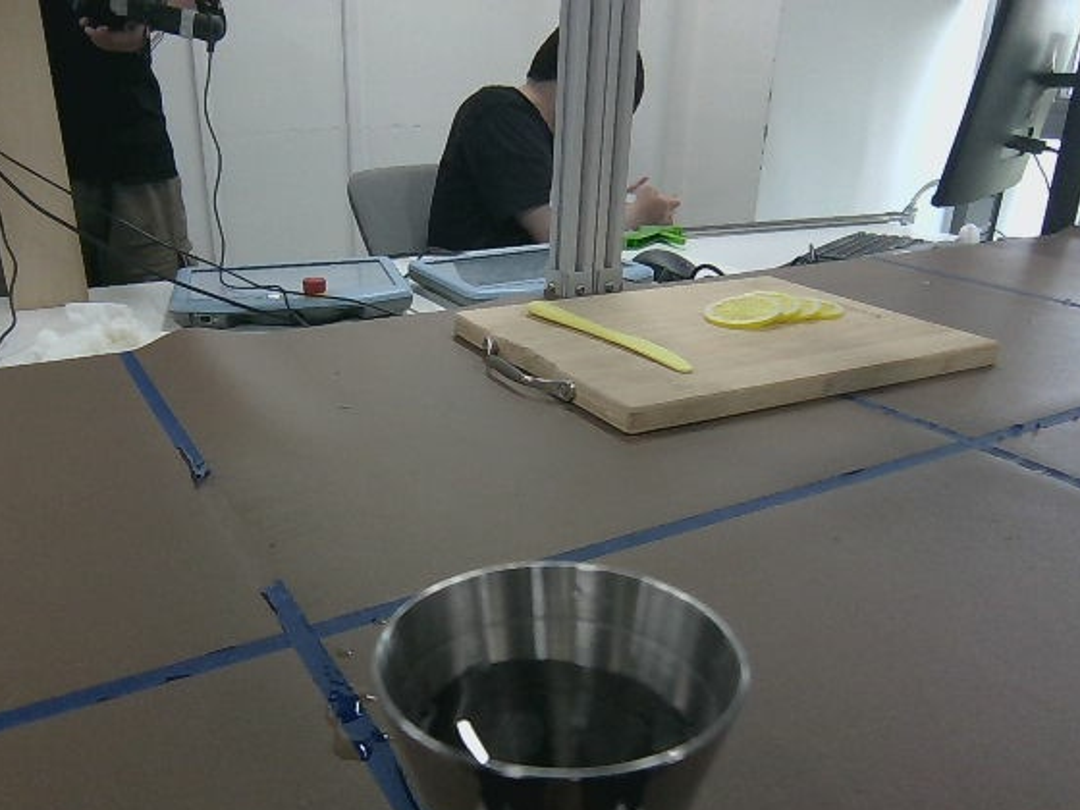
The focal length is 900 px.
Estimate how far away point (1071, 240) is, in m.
1.133
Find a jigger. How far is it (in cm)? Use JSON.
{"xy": [562, 699], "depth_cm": 20.8}
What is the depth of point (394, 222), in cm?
180.5
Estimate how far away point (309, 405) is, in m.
0.566
